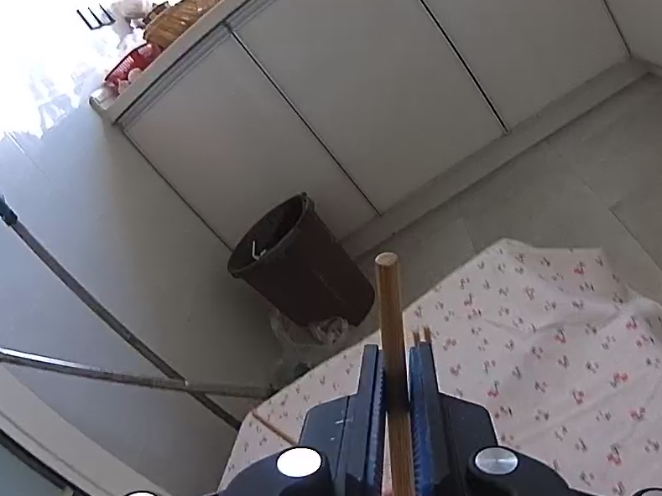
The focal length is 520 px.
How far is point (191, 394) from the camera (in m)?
0.861
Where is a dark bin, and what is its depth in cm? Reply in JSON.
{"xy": [288, 258], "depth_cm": 109.8}
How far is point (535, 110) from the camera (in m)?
1.289
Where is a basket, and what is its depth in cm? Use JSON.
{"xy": [166, 28], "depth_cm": 118.1}
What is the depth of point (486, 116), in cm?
128.5
